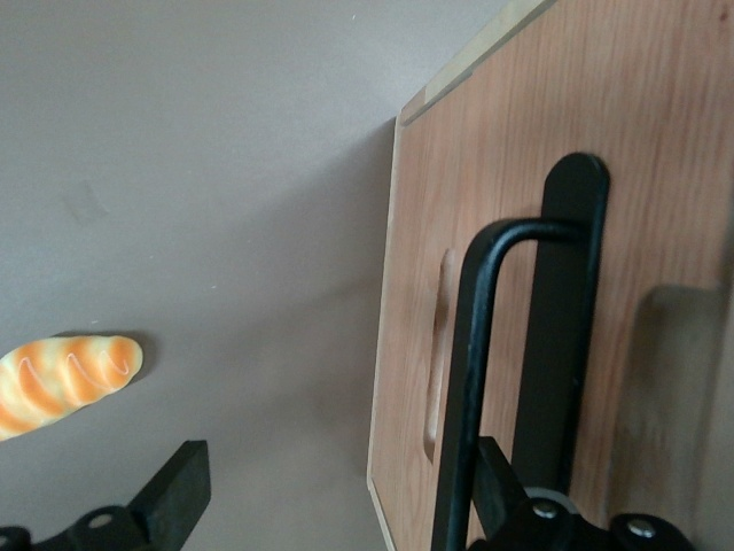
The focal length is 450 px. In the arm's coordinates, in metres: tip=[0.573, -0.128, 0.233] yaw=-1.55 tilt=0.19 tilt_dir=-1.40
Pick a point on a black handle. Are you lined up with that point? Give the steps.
Black handle: pixel (470, 379)
Where the gripper would land: (305, 308)
Gap right in the picture ~ 0.036 m
Gap up in the picture ~ 0.027 m (measured parallel to the ground, though from here the point appears below the landing spot)
Picture right, in the arm's axes = (cos(yaw), sin(yaw)) = (cos(-1.55), sin(-1.55)) = (0.021, -1.000)
Picture up, in the arm's axes = (-sin(yaw), cos(yaw)) = (1.000, 0.021)
Move = gap right * picture right + gap up * picture up = 0.036 * (0.021, -1.000) + 0.027 * (1.000, 0.021) = (0.028, -0.035) m
Target = tip + move = (0.573, -0.128) + (0.028, -0.035) = (0.601, -0.163) m
Distance to move = sqrt(0.028**2 + (-0.035)**2) = 0.045 m
Lined up (within 0.02 m)? 0.045 >= 0.02, so no
